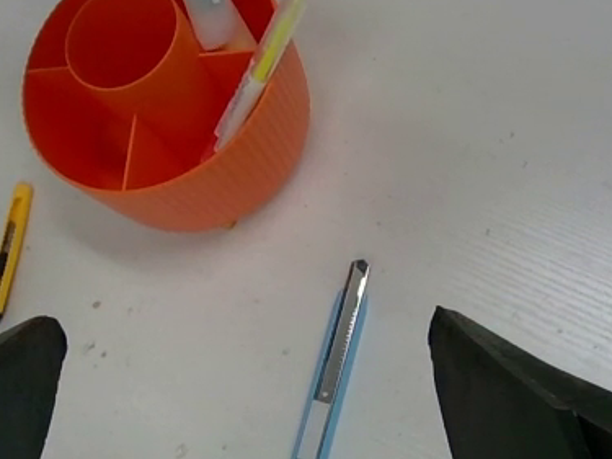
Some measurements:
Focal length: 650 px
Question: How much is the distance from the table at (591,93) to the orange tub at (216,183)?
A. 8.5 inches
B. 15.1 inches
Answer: A. 8.5 inches

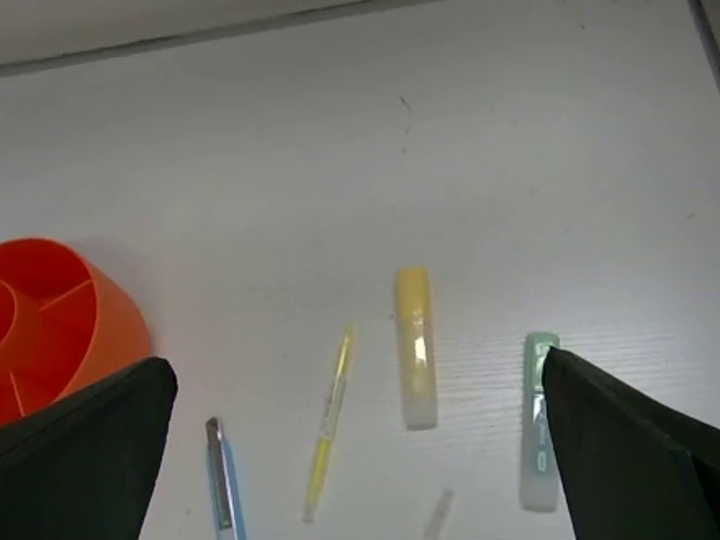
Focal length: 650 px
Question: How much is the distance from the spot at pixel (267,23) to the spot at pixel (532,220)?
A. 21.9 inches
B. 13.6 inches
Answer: B. 13.6 inches

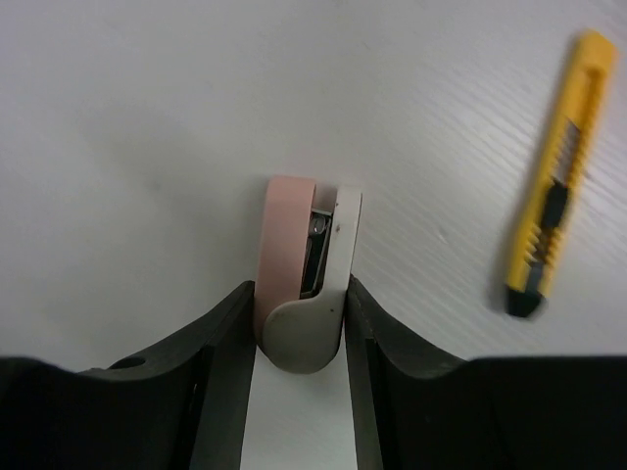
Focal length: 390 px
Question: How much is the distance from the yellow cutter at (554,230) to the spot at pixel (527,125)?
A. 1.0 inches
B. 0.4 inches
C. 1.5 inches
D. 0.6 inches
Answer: C. 1.5 inches

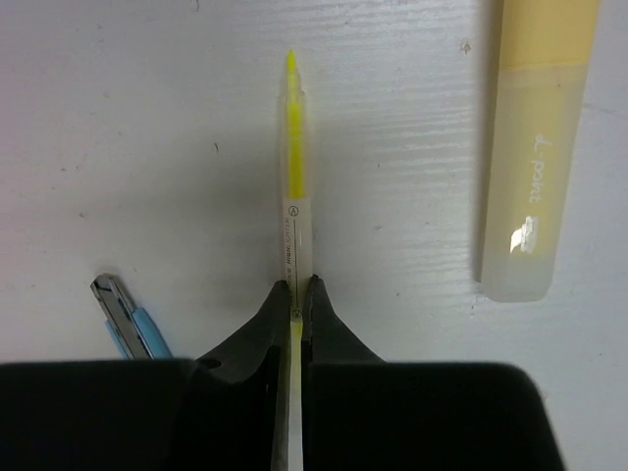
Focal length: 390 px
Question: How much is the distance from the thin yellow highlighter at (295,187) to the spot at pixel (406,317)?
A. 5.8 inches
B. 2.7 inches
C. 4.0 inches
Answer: B. 2.7 inches

